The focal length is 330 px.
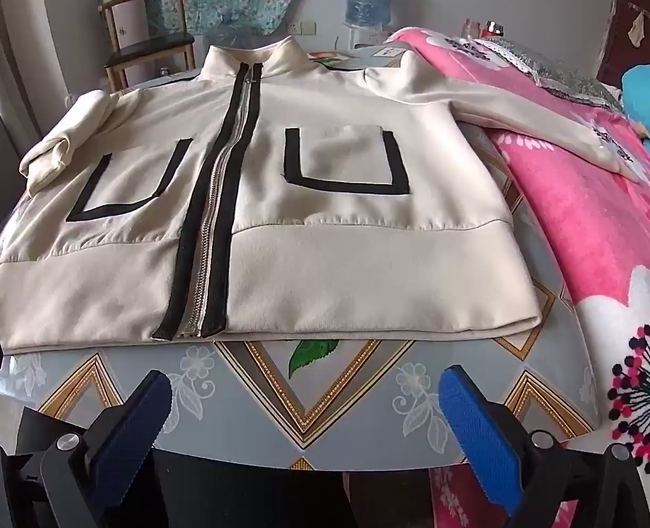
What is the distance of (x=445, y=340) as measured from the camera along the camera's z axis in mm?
209

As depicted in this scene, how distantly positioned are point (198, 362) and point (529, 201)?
377 millimetres

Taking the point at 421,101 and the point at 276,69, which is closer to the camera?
the point at 421,101

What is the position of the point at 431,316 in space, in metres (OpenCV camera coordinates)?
(0.073, 0.035, 0.213)

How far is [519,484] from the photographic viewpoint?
0.054 m

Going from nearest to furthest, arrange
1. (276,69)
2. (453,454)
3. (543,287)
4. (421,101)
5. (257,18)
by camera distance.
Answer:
(453,454), (543,287), (421,101), (276,69), (257,18)

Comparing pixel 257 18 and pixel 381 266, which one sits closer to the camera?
pixel 381 266

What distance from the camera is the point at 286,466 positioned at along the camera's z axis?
0.526ft

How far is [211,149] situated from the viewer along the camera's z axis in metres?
0.332

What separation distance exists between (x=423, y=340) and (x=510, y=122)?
1.168 feet

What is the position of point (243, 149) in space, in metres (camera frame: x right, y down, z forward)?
(-0.085, -0.124, 0.330)

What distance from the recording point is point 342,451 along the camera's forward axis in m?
0.166

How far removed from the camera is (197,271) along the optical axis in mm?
227

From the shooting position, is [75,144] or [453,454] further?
[75,144]

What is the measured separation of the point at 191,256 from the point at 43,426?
183 mm

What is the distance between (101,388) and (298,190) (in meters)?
0.223

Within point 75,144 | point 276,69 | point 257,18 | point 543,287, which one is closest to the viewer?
point 543,287

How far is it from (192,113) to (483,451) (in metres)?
0.492

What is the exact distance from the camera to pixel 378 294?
0.220 meters

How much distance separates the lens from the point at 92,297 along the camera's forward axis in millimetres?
203

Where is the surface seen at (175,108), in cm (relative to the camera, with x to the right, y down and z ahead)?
(-22.2, -24.1, 42.6)

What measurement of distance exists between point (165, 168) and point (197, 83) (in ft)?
0.929

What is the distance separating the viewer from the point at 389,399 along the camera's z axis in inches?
7.28
